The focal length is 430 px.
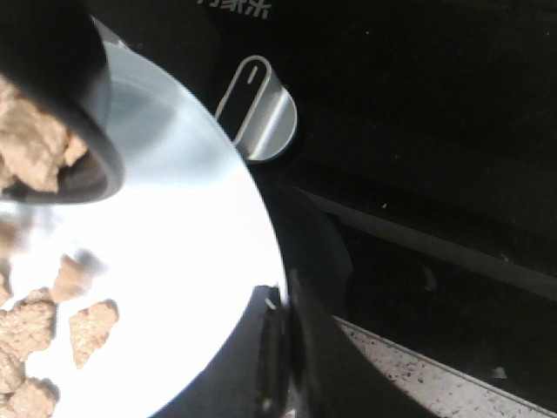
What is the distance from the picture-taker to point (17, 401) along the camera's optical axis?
0.17 metres

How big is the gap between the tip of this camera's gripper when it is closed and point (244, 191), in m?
0.04

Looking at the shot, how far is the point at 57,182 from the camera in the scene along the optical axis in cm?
13.3

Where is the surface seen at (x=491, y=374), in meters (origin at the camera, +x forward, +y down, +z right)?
(0.180, 0.073, 0.090)

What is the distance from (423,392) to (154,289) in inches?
4.90

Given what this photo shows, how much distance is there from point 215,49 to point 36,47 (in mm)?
186

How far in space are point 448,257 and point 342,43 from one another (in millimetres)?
119

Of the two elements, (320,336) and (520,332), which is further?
(520,332)

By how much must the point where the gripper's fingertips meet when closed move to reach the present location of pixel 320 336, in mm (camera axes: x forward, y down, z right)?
(-32, -5, 6)

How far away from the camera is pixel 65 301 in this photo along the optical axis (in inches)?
6.72

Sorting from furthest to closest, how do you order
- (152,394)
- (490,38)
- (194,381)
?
(490,38) → (152,394) → (194,381)

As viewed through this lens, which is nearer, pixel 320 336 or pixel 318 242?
pixel 320 336

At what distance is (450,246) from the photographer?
0.19 m

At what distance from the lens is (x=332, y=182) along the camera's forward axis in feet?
0.70

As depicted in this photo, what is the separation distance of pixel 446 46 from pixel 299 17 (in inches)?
3.06

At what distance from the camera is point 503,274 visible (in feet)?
0.60

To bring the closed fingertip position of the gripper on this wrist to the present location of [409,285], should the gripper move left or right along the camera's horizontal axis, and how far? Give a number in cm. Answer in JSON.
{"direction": "right", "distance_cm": 5.7}

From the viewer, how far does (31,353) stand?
17.1 cm

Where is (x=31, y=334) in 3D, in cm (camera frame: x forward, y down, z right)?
(17.0, 5.3, -9.6)

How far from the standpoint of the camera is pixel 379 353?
0.643 ft

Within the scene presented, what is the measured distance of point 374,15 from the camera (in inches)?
8.73

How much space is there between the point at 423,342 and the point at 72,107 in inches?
6.70

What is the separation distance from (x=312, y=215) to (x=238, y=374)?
14.3 cm

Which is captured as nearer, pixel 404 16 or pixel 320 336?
pixel 320 336

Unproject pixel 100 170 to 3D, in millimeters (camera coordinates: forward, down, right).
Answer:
(118, -8, -48)

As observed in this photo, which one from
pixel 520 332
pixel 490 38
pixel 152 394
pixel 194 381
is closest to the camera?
pixel 194 381

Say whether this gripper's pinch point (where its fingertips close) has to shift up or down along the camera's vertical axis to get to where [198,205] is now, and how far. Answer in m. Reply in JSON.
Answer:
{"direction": "up", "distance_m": 0.030}
